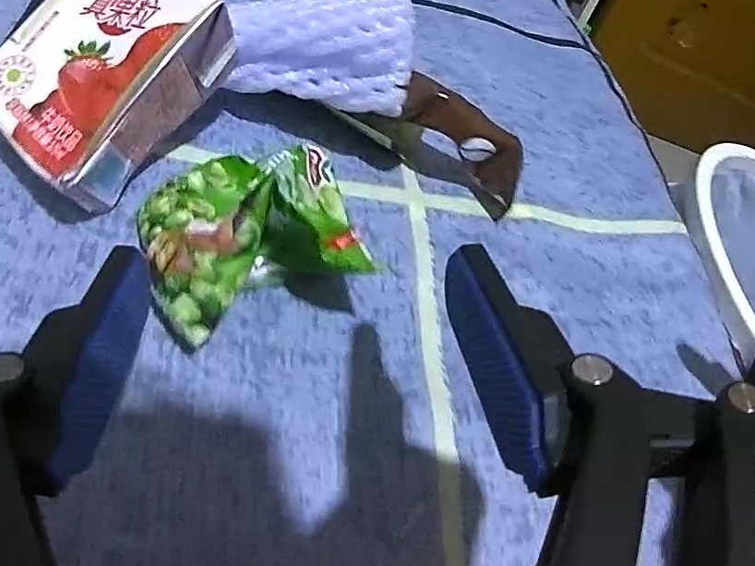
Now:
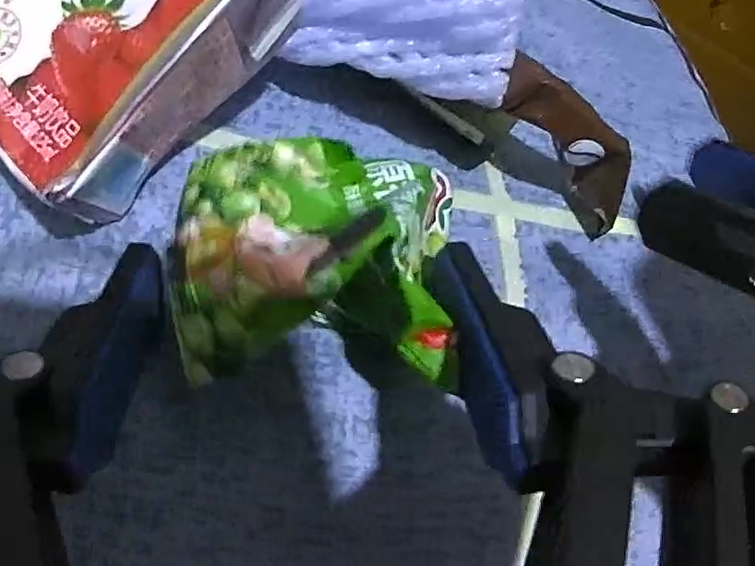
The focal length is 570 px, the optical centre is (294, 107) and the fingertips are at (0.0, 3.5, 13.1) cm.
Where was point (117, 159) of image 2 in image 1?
[108, 159]
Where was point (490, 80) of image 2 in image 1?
[388, 95]
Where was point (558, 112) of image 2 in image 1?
[450, 117]
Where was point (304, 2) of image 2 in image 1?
[240, 44]
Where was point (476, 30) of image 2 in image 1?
[374, 56]
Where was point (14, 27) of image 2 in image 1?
[30, 68]
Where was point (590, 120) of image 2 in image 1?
[478, 122]
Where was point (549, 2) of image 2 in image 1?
[470, 33]
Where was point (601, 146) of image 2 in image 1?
[491, 143]
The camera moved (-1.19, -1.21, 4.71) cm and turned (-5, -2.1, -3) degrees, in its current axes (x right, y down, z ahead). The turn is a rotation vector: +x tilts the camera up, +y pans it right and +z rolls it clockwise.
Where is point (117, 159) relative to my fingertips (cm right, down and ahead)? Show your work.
In image 1: (108, 159)
Lens distortion: small
Corrected for the turn = (108, 159) rotated by (5, 2.1, 3) degrees = (130, 100)
Shift in y = 100 - 159 = -59 px
Pixels from centre = 100 - 107 = -7 px
Depth = (focal length * move down - pixels from centre * move ahead) / shift = (570 * (-1.21) - (-7) * 4.71) / (-59) = (-689.7 - (-32.97)) / (-59) = -656.73 / (-59) = 11.1 cm
Right of the camera ~ -3.6 cm
Down from the camera ~ 1.1 cm
From the fingertips = (right, down, depth) - fingertips = (-3.6, 1.1, 11.1) - (0.0, 3.5, 13.1) = (-3.6, -2.4, -2.0) cm
Is that point where the fingertips would close? no
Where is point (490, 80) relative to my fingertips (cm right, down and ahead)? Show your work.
In image 1: (388, 95)
Lens distortion: too large to triangulate
Depth by eye ~ 14.5 cm
Right of the camera ~ 5.2 cm
Down from the camera ~ -0.7 cm
From the fingertips = (right, down, depth) - fingertips = (5.2, -0.7, 14.5) - (0.0, 3.5, 13.1) = (5.2, -4.2, 1.4) cm
Is that point where the fingertips would close? no
